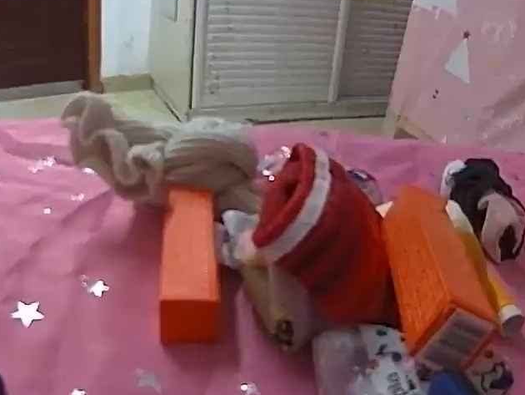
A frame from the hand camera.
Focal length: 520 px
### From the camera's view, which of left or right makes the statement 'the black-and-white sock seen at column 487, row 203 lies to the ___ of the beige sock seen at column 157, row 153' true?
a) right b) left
a

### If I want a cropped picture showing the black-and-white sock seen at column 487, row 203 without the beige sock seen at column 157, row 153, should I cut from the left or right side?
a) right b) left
b

